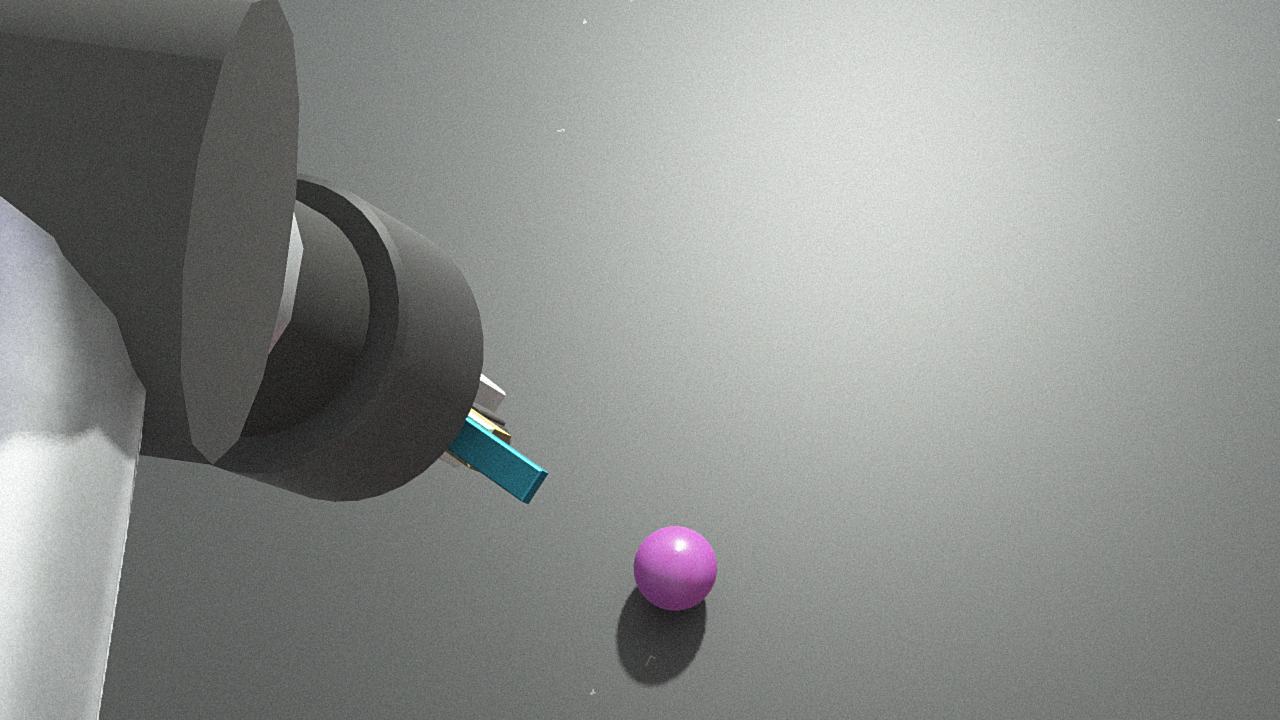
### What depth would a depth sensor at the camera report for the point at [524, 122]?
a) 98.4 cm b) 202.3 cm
a

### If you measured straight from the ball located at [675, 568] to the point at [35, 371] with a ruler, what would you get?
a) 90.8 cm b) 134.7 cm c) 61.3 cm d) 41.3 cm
d

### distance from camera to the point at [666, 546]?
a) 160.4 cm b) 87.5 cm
b

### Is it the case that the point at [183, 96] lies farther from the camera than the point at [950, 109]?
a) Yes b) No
b

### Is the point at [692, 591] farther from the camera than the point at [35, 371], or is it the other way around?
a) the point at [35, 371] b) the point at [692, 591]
b

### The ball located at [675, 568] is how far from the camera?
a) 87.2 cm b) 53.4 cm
a

